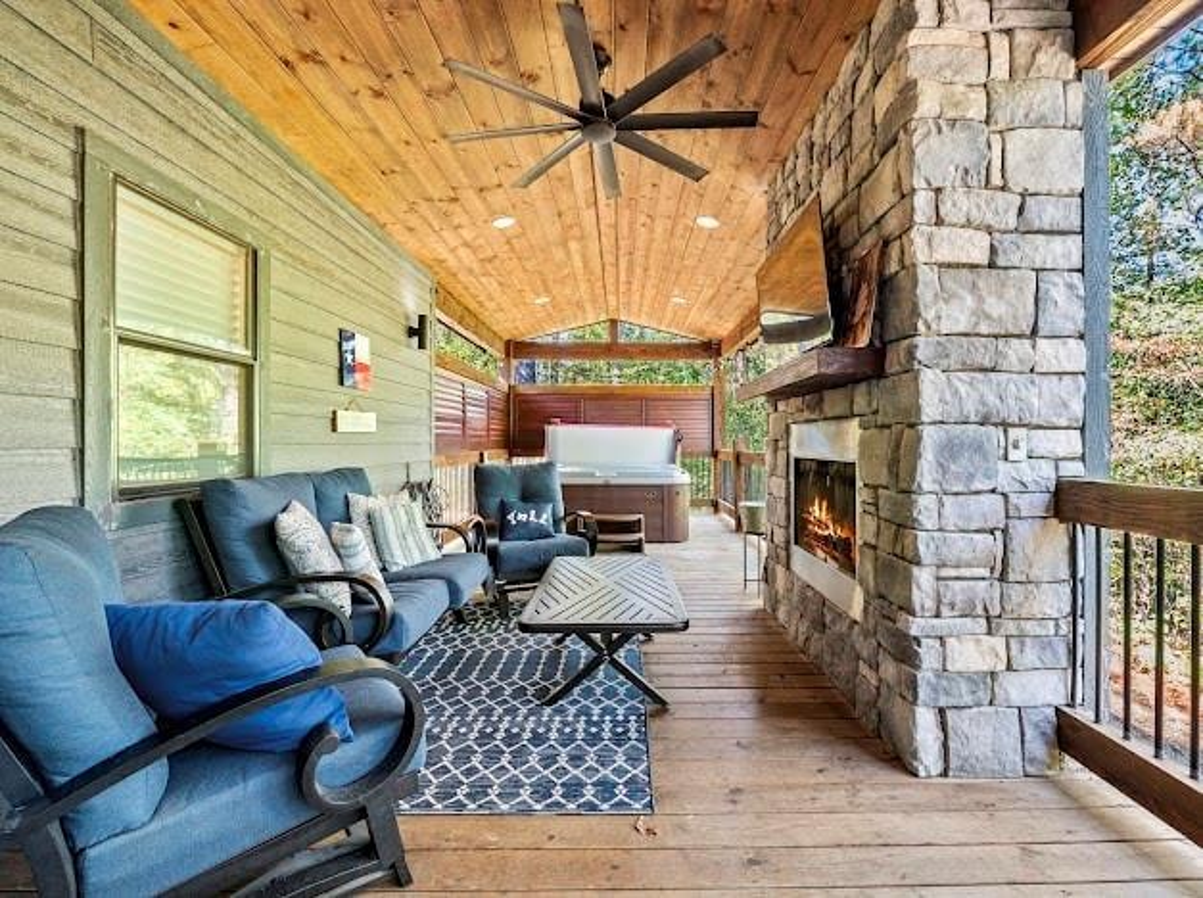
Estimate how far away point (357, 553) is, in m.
2.740
